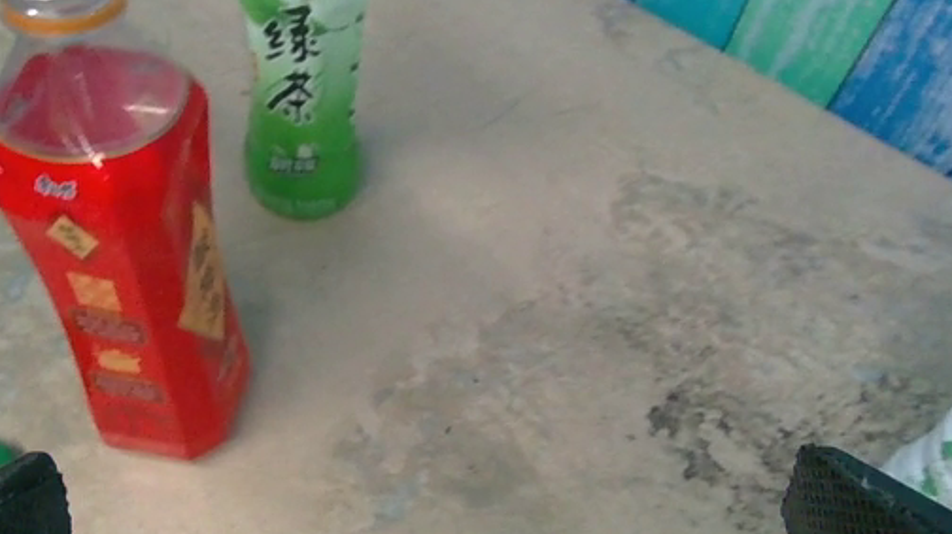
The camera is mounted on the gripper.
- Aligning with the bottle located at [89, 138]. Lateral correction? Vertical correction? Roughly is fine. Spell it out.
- left nine centimetres, then up zero centimetres
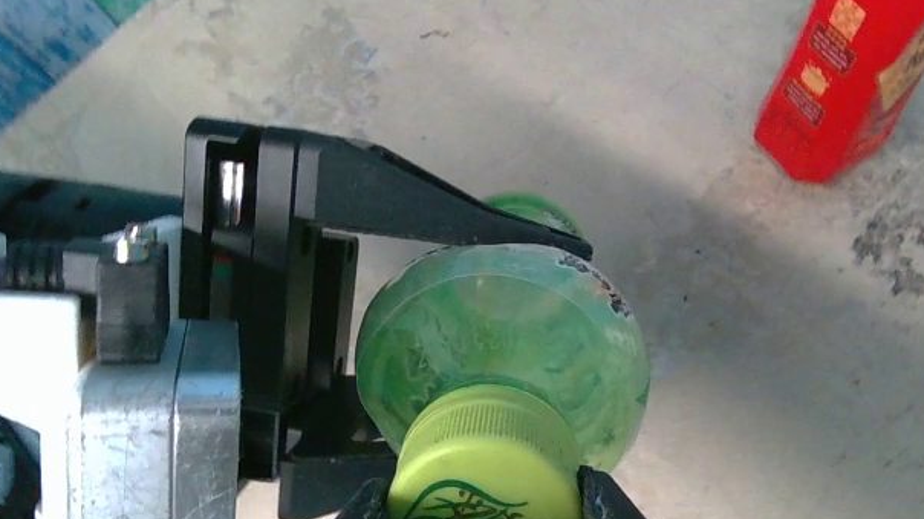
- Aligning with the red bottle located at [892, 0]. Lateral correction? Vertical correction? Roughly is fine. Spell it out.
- right sixteen centimetres, then up seven centimetres
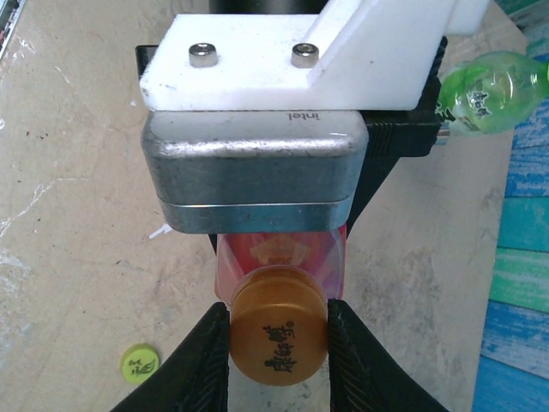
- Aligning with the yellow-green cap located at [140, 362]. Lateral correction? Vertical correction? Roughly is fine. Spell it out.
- left twelve centimetres, then down seventeen centimetres
